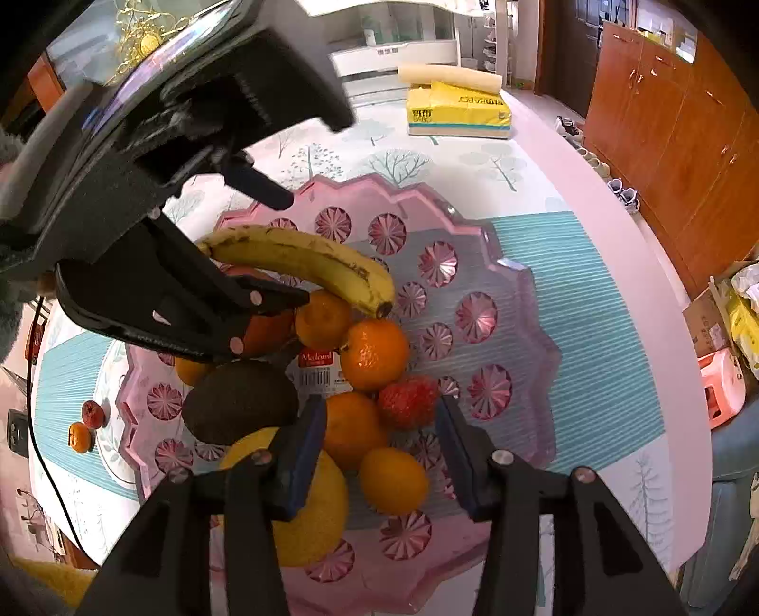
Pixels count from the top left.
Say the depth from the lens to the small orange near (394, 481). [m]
Estimated at 0.116 meters.
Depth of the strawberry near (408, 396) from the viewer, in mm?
141 millimeters from the camera.
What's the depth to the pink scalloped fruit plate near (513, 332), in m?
It's about 0.134 meters away.
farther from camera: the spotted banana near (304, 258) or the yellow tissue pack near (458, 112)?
It would be the yellow tissue pack.
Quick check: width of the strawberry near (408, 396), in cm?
3.2 centimeters or so.
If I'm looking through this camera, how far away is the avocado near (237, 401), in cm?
Close to 14.5 centimeters.
